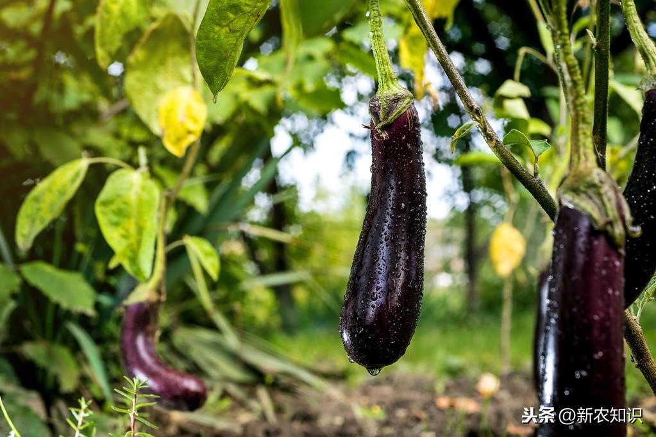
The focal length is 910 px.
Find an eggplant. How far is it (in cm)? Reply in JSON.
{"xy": [388, 248], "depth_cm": 61.7}
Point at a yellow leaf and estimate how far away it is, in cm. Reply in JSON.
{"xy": [414, 56], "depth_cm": 90.7}
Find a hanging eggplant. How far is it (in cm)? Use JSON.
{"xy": [153, 363], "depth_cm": 89.8}
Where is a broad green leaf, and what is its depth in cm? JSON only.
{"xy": [158, 67], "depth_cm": 94.8}
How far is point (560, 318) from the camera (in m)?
0.556
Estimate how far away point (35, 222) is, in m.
0.865
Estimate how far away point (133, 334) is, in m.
0.913
